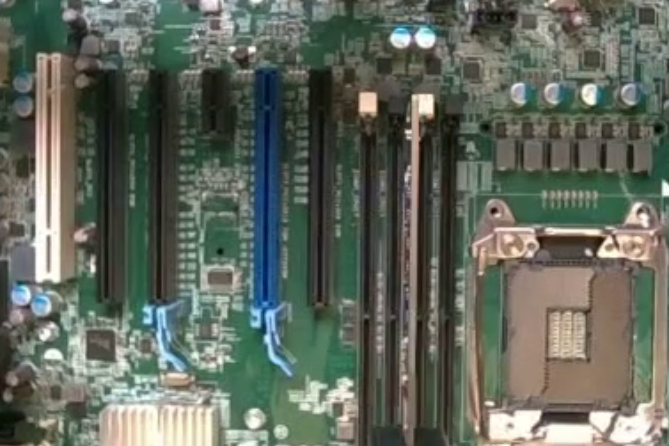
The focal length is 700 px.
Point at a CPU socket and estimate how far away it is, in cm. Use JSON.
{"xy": [568, 322], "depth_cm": 26.9}
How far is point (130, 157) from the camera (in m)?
0.274
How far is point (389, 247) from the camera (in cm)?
27.0
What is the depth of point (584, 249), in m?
0.269
